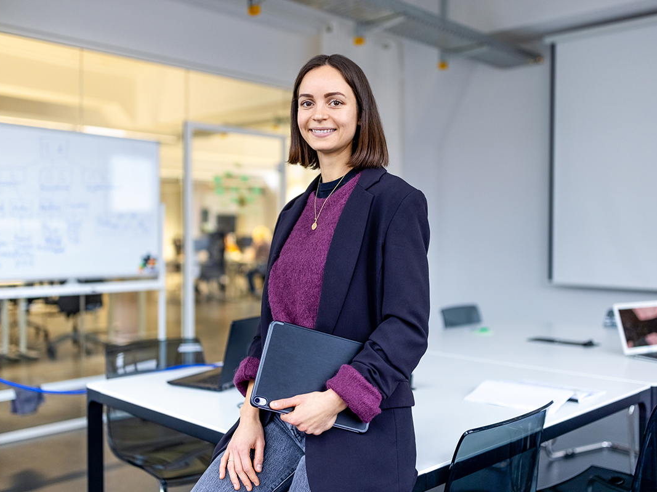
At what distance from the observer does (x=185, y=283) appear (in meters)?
5.39

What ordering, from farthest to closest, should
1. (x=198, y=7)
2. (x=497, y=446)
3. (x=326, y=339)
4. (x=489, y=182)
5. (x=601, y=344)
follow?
1. (x=489, y=182)
2. (x=198, y=7)
3. (x=601, y=344)
4. (x=497, y=446)
5. (x=326, y=339)

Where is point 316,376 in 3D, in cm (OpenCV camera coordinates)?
(-2, 26, 125)

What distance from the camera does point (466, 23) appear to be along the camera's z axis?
248 inches

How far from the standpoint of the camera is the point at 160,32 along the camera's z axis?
16.3 feet

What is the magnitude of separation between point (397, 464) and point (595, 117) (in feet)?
17.7

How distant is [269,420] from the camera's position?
1488 mm

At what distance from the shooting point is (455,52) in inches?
232

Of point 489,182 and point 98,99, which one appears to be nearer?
point 98,99

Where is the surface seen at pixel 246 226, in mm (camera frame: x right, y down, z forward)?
(-781, -185, 5988)

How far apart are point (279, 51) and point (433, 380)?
4.21 metres

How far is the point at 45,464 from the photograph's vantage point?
3.59m

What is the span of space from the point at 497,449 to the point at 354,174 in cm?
79

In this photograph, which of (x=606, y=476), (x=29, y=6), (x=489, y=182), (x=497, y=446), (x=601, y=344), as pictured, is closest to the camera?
(x=497, y=446)

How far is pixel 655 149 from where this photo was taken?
215 inches

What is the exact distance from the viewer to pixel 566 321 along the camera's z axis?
6.26 metres

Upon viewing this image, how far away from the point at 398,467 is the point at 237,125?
4782 millimetres

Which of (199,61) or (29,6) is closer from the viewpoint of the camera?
(29,6)

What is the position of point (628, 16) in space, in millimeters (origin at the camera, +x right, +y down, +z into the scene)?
(2718, -2085, 5671)

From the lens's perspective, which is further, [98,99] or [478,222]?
[478,222]

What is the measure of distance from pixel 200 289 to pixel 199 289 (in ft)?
0.04

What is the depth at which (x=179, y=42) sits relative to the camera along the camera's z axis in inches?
200

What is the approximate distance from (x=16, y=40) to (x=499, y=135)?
468 cm
